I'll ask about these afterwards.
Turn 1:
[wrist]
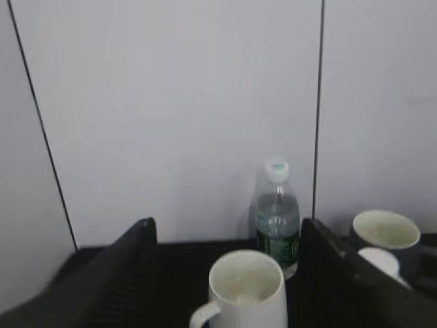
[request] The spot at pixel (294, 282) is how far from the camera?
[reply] 0.420m
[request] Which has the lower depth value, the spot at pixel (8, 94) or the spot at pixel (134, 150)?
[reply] the spot at pixel (8, 94)
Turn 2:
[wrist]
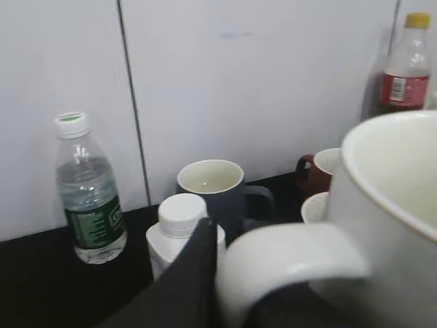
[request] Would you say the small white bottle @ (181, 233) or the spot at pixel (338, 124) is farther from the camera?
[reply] the spot at pixel (338, 124)
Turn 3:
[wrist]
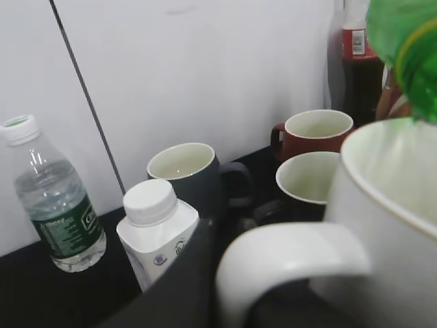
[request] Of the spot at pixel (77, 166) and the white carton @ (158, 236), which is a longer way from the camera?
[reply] the spot at pixel (77, 166)
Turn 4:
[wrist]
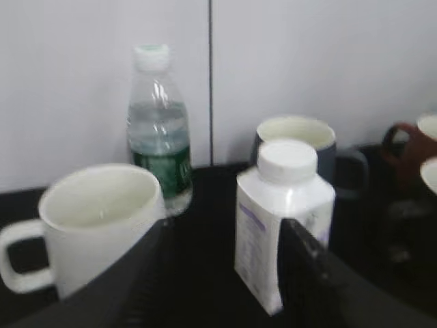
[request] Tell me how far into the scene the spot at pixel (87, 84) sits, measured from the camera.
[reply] 0.445m
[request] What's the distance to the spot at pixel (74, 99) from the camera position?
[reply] 0.451m
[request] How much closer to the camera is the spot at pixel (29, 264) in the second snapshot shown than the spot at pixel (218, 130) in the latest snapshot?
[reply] 0.158m
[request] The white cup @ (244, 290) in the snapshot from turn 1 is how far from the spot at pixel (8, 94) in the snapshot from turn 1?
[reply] 0.357m
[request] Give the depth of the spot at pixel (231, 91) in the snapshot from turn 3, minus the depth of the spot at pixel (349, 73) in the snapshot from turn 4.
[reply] -0.080m
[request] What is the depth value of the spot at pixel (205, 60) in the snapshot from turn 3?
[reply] 0.442m
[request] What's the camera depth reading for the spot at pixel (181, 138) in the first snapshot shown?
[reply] 0.476m
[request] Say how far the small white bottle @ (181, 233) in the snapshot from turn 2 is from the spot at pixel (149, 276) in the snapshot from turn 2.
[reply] 0.125m
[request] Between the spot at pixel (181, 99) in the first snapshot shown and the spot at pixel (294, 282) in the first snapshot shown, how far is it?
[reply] 0.276m
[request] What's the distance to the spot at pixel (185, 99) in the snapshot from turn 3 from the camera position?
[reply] 0.447m
